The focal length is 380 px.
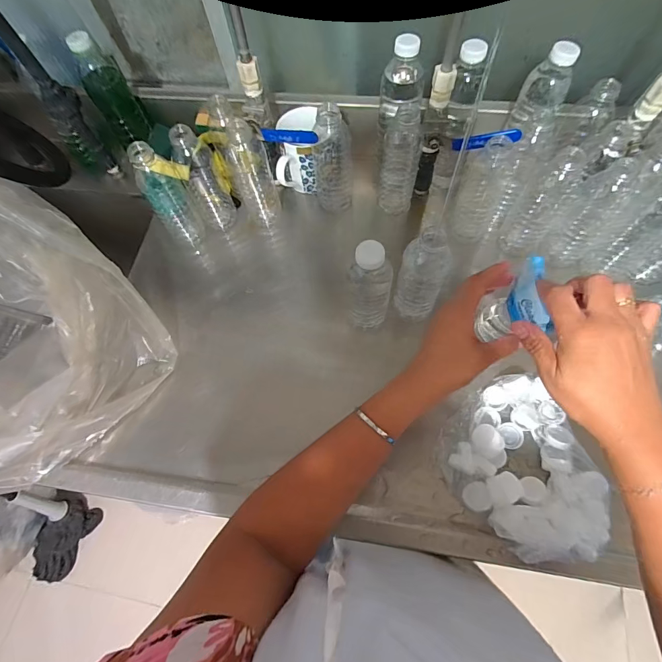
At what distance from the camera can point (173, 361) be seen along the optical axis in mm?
563

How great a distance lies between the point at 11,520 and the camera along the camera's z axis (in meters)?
1.135

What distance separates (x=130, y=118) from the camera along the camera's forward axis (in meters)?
0.635

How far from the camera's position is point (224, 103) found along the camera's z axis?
52.9 centimetres

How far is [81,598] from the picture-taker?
1.295m

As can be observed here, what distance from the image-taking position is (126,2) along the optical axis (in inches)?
25.32

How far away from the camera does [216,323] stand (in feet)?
1.912

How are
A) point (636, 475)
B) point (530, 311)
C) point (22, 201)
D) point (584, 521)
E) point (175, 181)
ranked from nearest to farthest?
point (636, 475), point (530, 311), point (584, 521), point (22, 201), point (175, 181)

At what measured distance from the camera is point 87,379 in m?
0.490

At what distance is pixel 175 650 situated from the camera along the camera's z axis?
0.700ft

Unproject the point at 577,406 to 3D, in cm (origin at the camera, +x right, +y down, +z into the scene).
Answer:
(19.8, 6.0, 30.8)

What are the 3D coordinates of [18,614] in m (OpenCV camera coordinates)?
(-1.014, 0.920, 1.245)

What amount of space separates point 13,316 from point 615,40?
3.713 ft

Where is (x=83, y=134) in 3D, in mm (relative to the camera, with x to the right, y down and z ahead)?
(-422, -335, 653)

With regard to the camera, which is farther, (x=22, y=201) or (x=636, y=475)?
(x=22, y=201)

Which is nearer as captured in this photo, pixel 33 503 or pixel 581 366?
pixel 581 366

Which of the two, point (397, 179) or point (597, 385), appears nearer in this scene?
point (597, 385)

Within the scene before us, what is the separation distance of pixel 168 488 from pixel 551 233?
0.652 metres

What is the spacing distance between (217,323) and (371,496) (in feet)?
1.076

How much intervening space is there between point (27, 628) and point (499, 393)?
1.675 meters

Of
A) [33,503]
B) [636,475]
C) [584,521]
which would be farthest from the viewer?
[33,503]

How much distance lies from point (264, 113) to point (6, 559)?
59.31 inches

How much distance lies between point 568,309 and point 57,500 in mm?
1570
